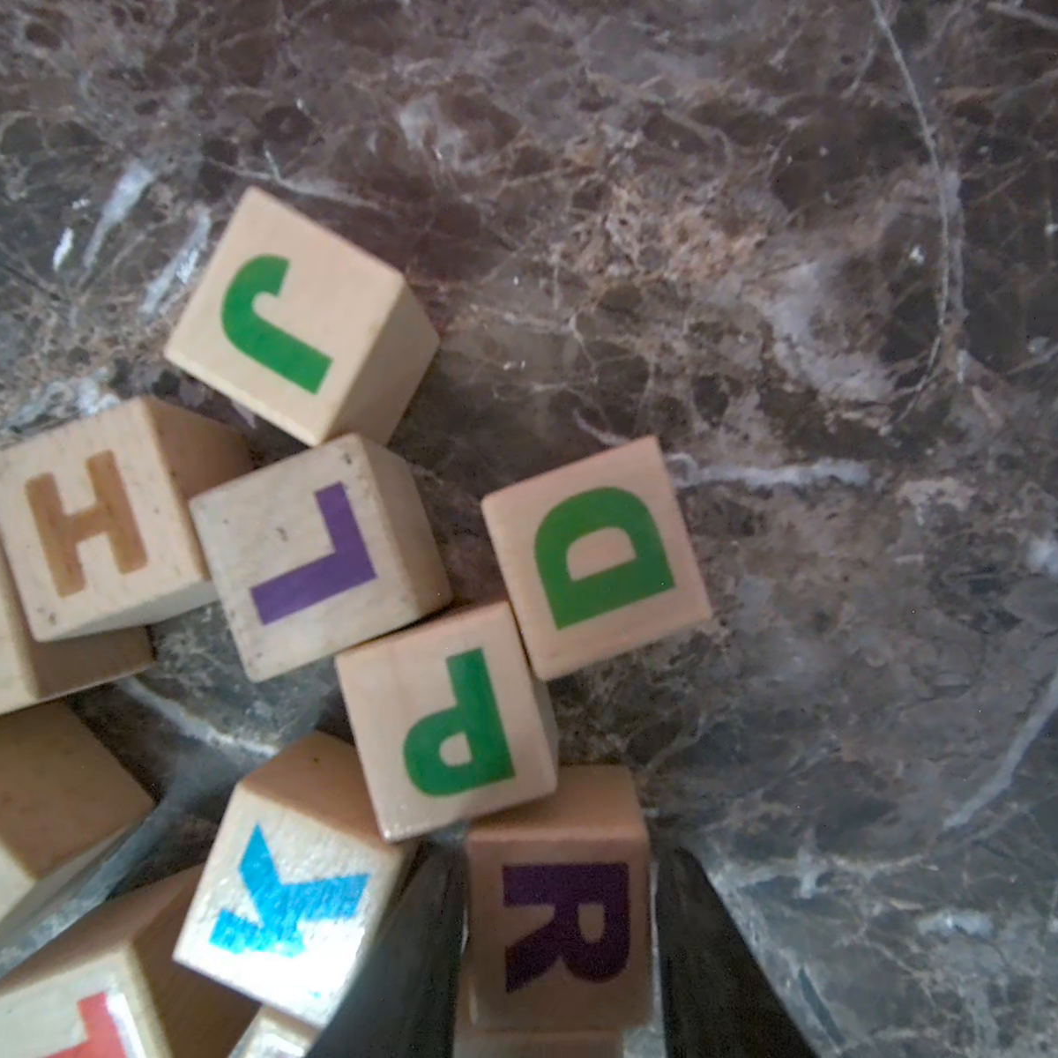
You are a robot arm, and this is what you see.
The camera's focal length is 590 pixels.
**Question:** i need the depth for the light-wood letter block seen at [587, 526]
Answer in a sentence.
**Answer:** The camera is 9.4 cm from the light-wood letter block seen at [587, 526].

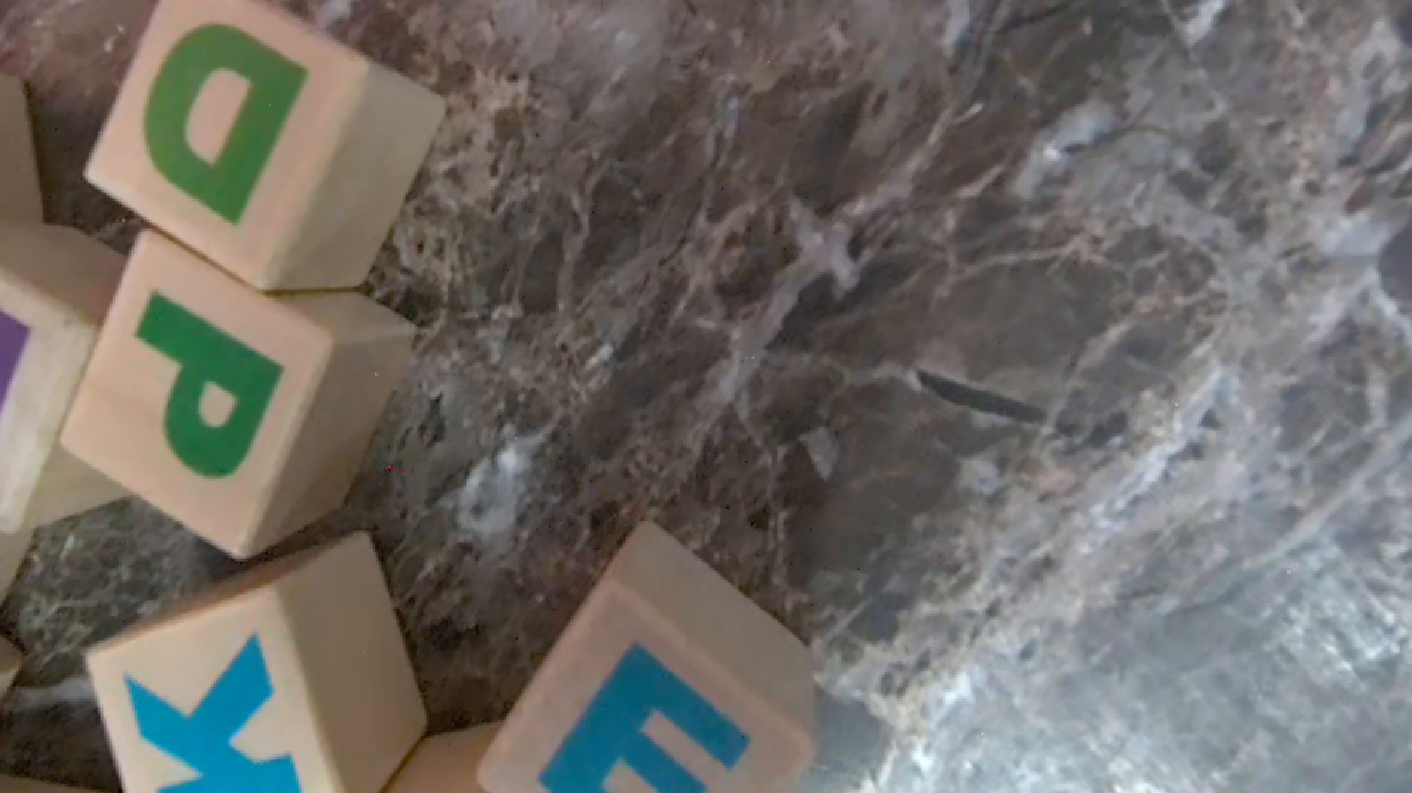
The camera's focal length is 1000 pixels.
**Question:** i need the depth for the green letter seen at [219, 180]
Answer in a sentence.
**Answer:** The camera is 12.4 cm from the green letter seen at [219, 180].

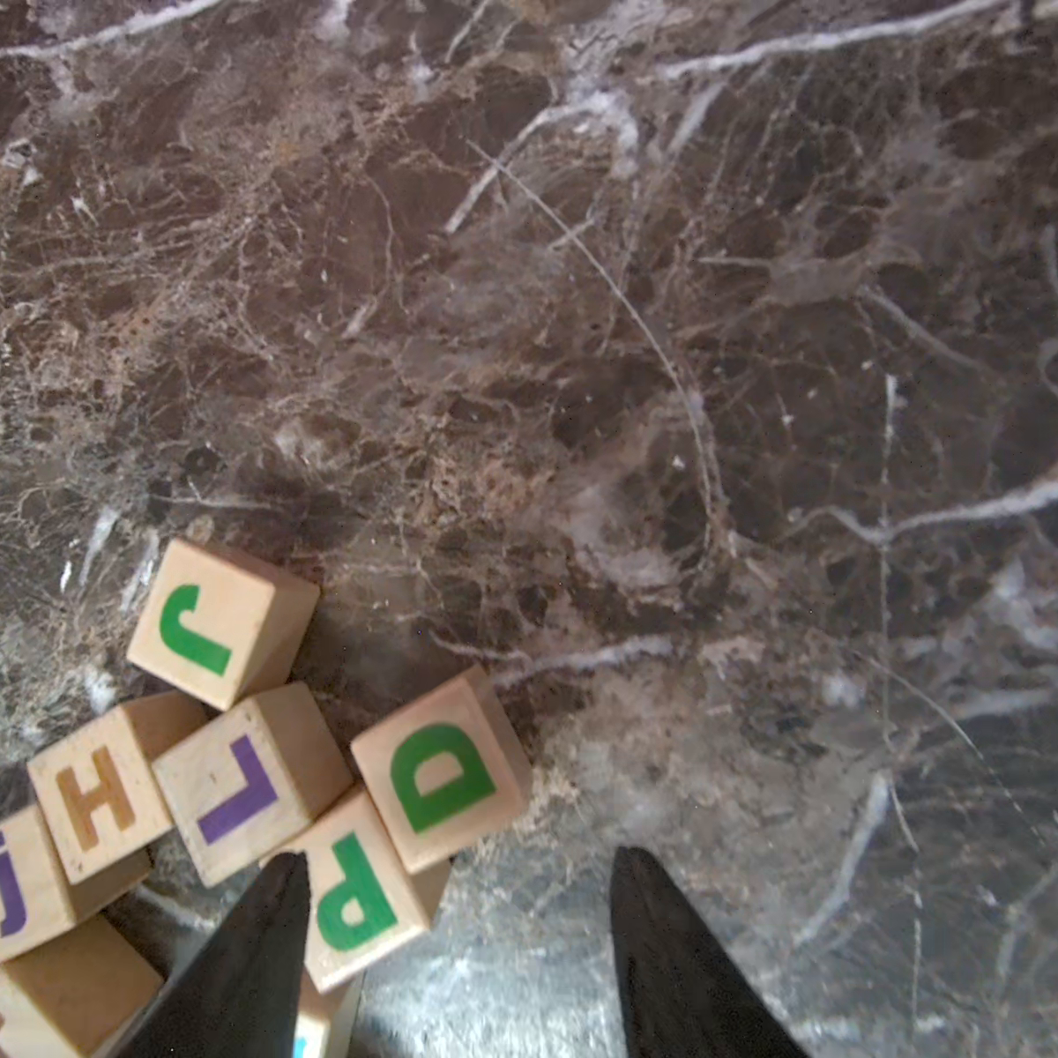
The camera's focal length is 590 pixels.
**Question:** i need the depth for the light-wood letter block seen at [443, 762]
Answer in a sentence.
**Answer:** The camera is 12.7 cm from the light-wood letter block seen at [443, 762].

